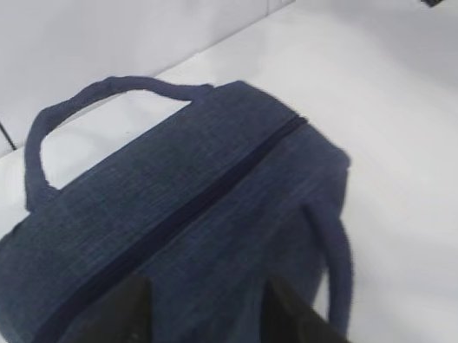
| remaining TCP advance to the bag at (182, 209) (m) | 0.08 |
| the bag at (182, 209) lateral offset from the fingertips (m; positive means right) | -0.01 |
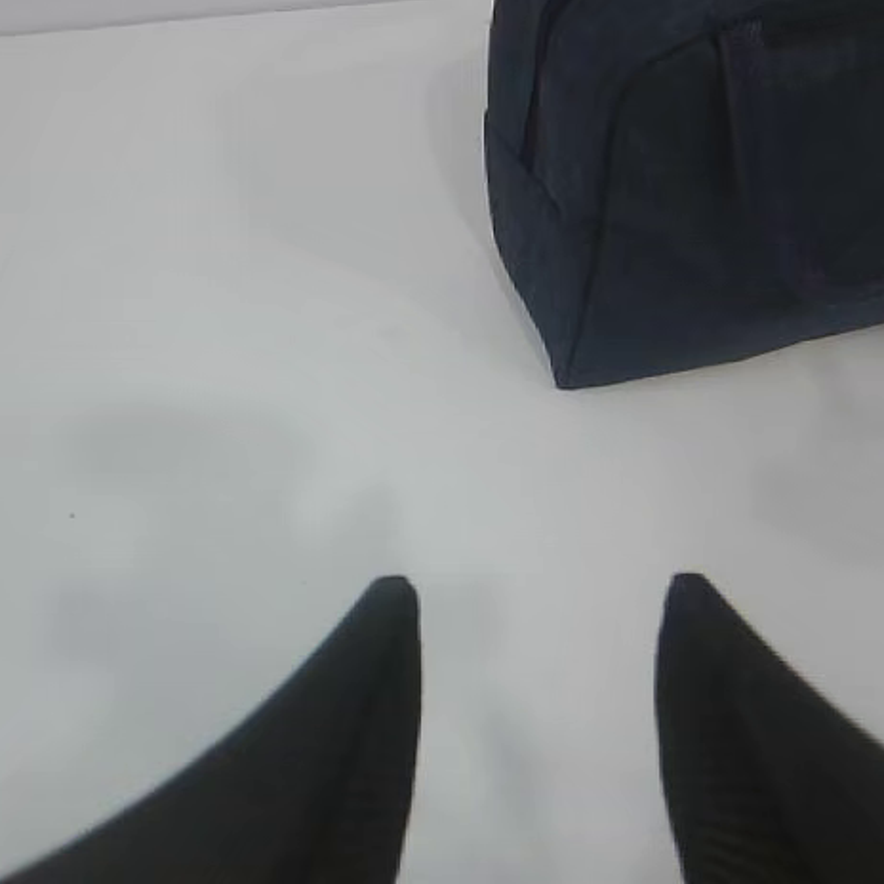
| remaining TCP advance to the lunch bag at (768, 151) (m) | 0.26 |
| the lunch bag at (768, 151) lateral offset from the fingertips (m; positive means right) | 0.09 |
